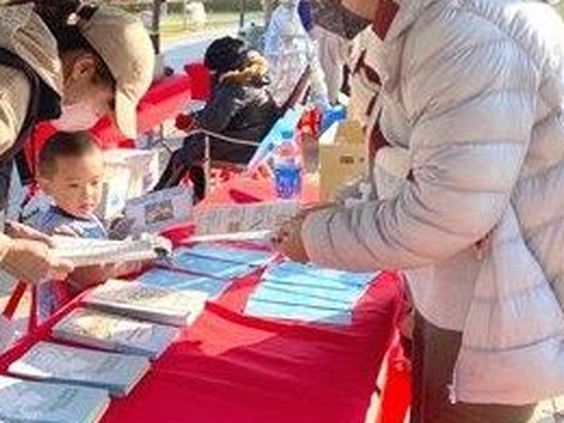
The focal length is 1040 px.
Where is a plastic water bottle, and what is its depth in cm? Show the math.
Location: (287, 168)
Edge pixels: (287, 131), (287, 198)
Span in the image = 198 - 131 = 67 px
Real span ≈ 18.7 cm
Distance from the camera = focal length · real span / span in the image = 1040 · 18.7 / 67 = 290.3 cm
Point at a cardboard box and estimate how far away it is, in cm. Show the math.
Location: (341, 157)
Edge pixels: (328, 198), (352, 122)
Span in the image = √((352 - 328)² + (198 - 122)²) = 80 px
Real span ≈ 21.0 cm
Distance from the camera = focal length · real span / span in the image = 1040 · 21.0 / 80 = 273.0 cm
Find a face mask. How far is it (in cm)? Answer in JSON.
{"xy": [337, 11], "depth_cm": 175.8}
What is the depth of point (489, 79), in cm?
145.1
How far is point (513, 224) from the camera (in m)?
1.522
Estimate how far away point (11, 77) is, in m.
1.677
